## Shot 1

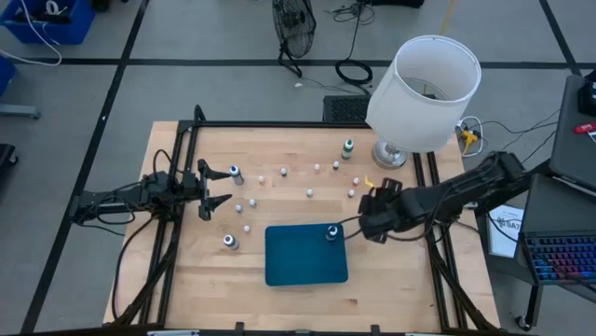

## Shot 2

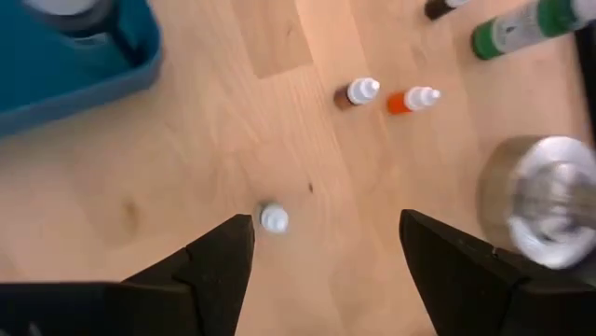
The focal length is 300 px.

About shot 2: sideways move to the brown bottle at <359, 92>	3.0 cm to the right
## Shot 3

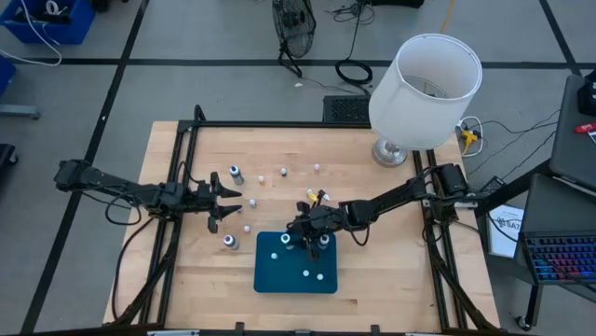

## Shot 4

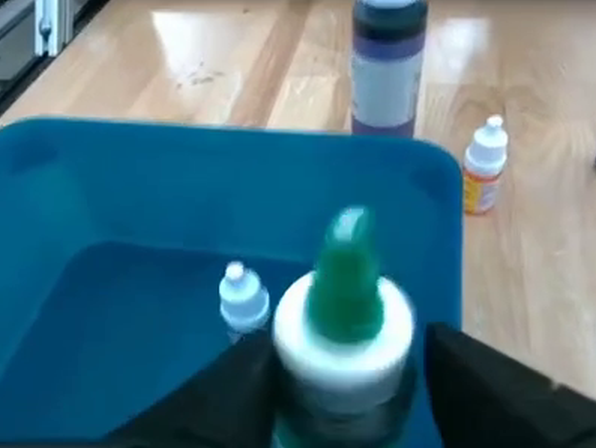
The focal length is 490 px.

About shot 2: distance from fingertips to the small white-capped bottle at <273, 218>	10.1 cm
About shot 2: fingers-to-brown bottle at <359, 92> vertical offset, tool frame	3.2 cm up
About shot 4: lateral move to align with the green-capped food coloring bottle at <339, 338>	0.5 cm to the left
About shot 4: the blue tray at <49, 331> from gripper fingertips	16.0 cm
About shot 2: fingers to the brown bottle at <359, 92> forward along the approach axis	12.3 cm
